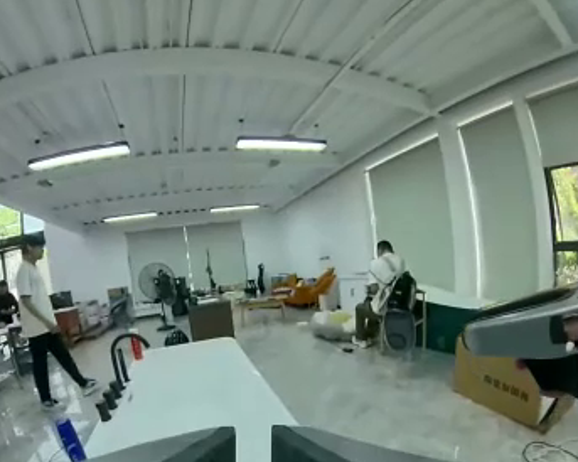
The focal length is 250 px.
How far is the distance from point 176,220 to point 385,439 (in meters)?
5.275

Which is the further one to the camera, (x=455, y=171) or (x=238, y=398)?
(x=455, y=171)

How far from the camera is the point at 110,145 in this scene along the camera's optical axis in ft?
7.842

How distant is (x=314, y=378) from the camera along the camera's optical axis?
6.801 ft

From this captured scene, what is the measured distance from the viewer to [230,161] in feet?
12.647

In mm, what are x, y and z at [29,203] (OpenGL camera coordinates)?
(-4384, 807, -3215)

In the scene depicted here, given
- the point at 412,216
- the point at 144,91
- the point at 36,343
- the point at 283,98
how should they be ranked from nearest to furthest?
the point at 36,343 → the point at 144,91 → the point at 283,98 → the point at 412,216

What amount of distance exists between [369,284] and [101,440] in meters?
2.585

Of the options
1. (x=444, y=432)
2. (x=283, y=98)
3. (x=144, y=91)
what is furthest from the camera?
(x=283, y=98)

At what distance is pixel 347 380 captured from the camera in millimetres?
1982

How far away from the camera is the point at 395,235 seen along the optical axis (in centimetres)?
396.4

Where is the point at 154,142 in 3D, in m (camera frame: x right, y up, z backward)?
(-1.711, 1.242, -3.128)

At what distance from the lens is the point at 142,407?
77.2 cm

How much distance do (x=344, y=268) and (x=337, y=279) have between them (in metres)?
0.295

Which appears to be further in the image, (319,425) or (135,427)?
(319,425)

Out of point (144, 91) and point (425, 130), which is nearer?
point (144, 91)

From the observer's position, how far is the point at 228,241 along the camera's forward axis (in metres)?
5.484

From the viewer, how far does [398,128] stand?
134.79 inches

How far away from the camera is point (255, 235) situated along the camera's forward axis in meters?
5.738

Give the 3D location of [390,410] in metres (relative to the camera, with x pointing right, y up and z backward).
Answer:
(0.755, -1.199, -1.439)

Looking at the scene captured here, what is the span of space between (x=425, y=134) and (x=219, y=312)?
3481 mm

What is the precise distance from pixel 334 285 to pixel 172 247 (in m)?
3.461

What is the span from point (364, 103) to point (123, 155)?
321.0 centimetres
